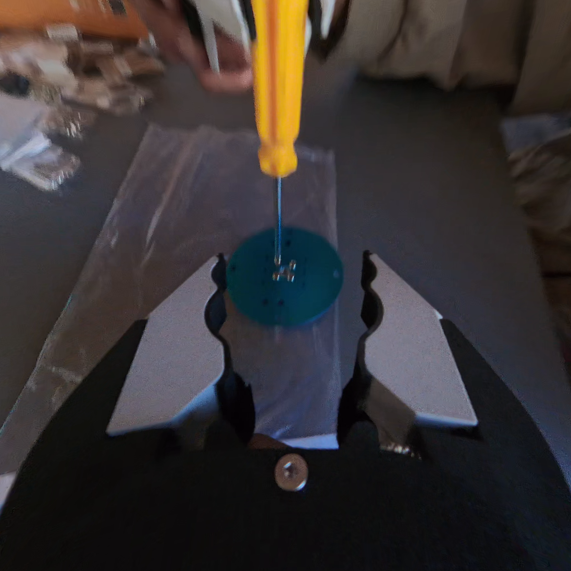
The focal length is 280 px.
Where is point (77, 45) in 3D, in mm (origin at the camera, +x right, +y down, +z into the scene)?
(-226, -263, 308)

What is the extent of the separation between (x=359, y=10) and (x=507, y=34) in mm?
157

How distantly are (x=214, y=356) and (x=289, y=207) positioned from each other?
167mm

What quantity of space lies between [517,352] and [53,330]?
0.958 ft

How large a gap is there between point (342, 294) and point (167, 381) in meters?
0.137

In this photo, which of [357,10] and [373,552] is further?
[357,10]

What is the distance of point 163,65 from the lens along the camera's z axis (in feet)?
0.999

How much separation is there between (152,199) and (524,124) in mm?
2066

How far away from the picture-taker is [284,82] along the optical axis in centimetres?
9.0

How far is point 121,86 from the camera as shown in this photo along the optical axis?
0.279m

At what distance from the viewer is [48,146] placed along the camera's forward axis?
242 millimetres

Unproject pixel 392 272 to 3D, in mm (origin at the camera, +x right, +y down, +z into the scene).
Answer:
(45, -5, 112)

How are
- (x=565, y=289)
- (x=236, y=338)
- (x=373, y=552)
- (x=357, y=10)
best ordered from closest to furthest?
(x=373, y=552)
(x=236, y=338)
(x=357, y=10)
(x=565, y=289)

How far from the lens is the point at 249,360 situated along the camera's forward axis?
170 mm

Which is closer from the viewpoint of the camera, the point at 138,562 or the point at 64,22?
the point at 138,562

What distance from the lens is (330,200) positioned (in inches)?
8.86

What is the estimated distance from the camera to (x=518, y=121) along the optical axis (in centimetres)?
144.9

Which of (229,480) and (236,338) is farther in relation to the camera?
(236,338)

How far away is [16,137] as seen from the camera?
0.246 metres

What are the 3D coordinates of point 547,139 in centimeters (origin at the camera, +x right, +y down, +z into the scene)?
(37.8, -21.0, 37.6)

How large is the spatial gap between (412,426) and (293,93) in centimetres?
10.7

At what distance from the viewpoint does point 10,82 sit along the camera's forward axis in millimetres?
272

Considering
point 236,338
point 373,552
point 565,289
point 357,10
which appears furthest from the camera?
point 565,289
